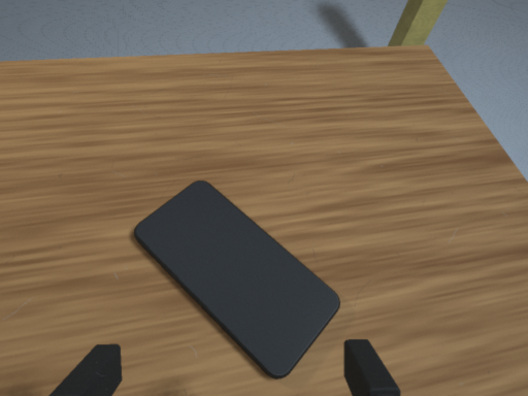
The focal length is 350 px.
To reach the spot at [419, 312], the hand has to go right.
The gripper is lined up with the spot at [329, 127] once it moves 7.7 centimetres right and 10.6 centimetres up.
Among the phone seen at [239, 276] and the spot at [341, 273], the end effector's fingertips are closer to the phone seen at [239, 276].
